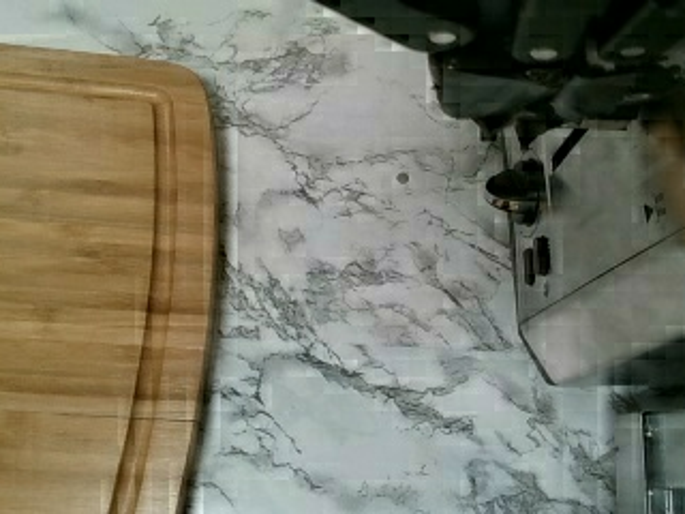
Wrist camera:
depth at the point at (555, 341) = 25.8 cm
sensor-to-point at (337, 273) distance = 31.8 cm
the point at (664, 487) distance from viewpoint = 23.5 cm
point-to-point distance the point at (195, 129)–the point at (311, 303) = 9.7 cm
the point at (232, 131) camera distance = 33.6 cm
